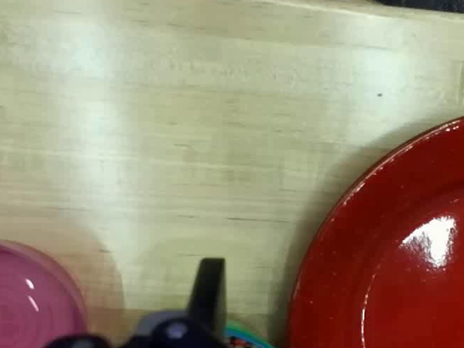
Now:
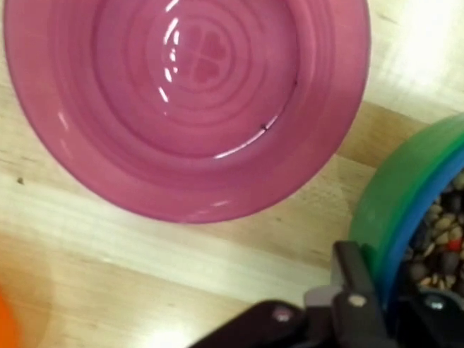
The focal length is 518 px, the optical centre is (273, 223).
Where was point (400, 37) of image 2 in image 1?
[121, 261]
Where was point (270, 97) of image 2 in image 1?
[40, 328]
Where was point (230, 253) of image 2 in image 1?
out of view
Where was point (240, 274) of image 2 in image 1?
out of view
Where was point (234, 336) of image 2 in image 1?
on the gripper
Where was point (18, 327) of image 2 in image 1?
out of view
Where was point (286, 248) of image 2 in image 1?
out of view
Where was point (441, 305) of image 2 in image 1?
on the gripper
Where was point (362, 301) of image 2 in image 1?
on the gripper
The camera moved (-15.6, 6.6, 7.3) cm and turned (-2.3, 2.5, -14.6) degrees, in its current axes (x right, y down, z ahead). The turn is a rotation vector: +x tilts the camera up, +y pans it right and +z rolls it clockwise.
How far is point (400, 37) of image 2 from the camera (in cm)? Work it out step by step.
In image 1: (121, 261)
Lens distortion: small
Without the rotation = (121, 261) rotated by (2.3, -2.5, 14.6) degrees = (94, 198)
Shift in x = 94 - 400 = -306 px
Pixels from centre = 94 - 273 = -179 px
Depth = (focal length * move right - pixels from centre * move ahead) / shift = (518 * (-15.6) - (-179) * 7.3) / (-306) = (-8080.8 - (-1306.7)) / (-306) = -6774.1 / (-306) = 22.1 cm
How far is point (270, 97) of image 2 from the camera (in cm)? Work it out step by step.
In image 1: (40, 328)
Lens distortion: small
Without the rotation = (40, 328) rotated by (2.3, -2.5, 14.6) degrees = (-3, 243)
Shift in x = -3 - 270 = -273 px
Pixels from centre = -3 - 273 = -276 px
Depth = (focal length * move right - pixels from centre * move ahead) / shift = (518 * (-15.6) - (-276) * 7.3) / (-273) = (-8080.8 - (-2014.8)) / (-273) = -6066 / (-273) = 22.2 cm
